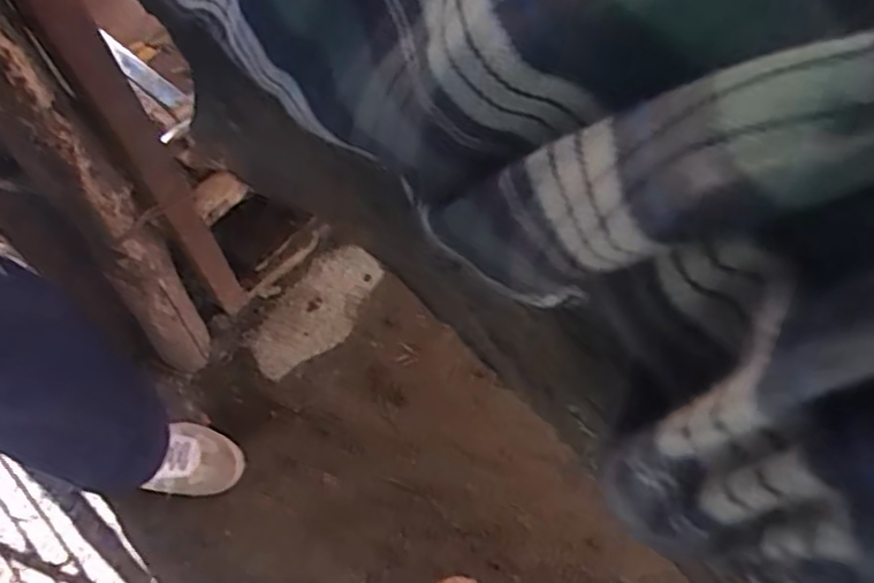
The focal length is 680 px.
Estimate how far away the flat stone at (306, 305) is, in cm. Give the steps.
Opposite edges: (371, 256), (260, 372)
Real span ~ 28.9 cm
Span in pixels = sqrt((371 - 260)**2 + (372 - 256)**2) = 161 px
Distance = focal length * real span / span in pixels = 680 * 28.9 / 161 = 122.1 cm
